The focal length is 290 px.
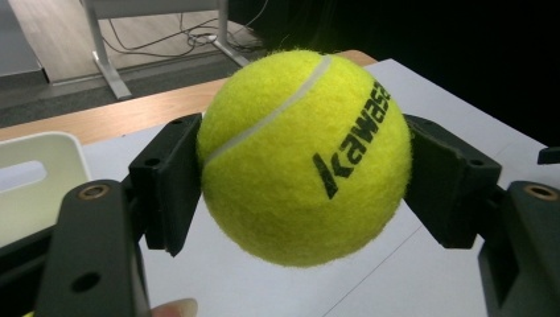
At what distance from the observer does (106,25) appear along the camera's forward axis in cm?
208.1

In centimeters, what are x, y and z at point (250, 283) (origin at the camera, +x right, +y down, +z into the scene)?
(-2.6, 11.0, 25.3)

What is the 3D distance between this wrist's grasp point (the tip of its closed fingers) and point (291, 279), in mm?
192

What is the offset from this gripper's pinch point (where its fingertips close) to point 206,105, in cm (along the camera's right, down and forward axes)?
(-12.5, -8.4, 36.3)

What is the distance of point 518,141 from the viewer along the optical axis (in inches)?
20.07

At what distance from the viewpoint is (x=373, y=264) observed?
28.7cm

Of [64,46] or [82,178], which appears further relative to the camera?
[64,46]

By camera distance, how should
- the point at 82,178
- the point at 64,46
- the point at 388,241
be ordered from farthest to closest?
the point at 64,46 > the point at 388,241 > the point at 82,178

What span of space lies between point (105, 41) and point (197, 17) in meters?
0.862

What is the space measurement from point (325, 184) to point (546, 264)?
4.5 centimetres

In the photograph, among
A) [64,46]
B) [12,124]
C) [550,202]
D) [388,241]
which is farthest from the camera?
[64,46]

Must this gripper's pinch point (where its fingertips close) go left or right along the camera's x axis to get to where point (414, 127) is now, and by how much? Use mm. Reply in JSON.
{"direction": "right", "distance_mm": 41}

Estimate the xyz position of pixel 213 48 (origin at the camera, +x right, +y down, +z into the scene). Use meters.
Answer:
(-0.492, -0.816, 2.111)

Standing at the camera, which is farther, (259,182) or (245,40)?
(245,40)

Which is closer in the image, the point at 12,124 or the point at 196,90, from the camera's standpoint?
the point at 196,90

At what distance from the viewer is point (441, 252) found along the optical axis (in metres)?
0.312

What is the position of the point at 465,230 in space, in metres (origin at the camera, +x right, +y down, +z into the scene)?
(0.053, 0.021, 0.082)

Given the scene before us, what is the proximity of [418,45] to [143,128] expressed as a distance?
124.4 centimetres

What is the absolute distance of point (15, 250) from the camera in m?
0.065

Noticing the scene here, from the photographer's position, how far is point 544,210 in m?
0.063

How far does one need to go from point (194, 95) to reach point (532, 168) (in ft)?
1.855

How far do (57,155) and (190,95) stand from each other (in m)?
0.276

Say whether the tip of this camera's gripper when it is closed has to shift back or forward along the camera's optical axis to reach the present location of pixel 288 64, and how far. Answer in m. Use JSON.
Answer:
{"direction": "back", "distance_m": 0.025}

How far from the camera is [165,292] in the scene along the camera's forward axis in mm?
236

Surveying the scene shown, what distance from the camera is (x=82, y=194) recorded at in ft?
0.234

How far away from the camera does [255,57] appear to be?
2087mm

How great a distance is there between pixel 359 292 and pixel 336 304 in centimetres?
2.7
